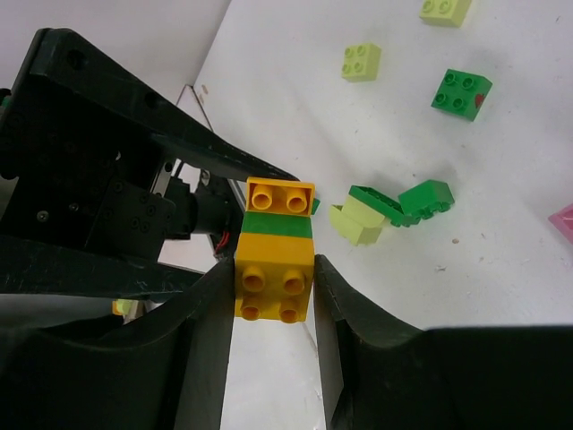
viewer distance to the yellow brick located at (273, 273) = 13.9 centimetres
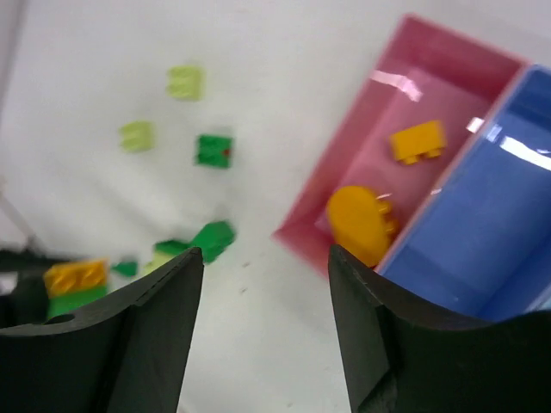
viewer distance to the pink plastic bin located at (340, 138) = 23.0 centimetres
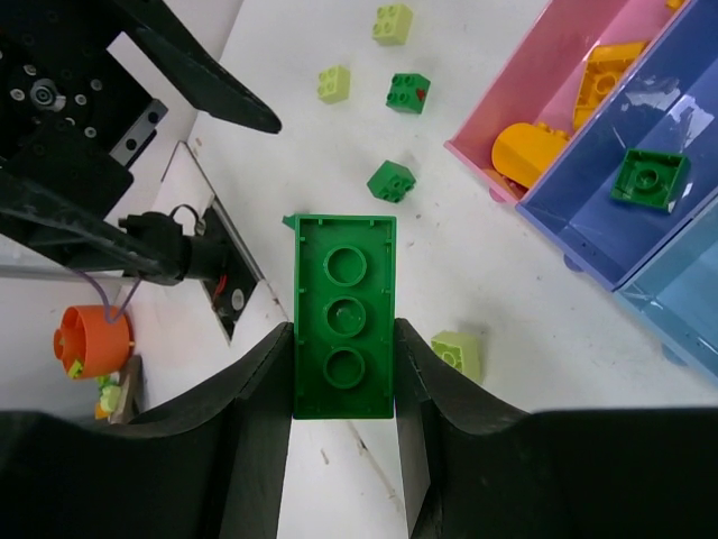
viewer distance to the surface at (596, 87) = 28.9 centimetres
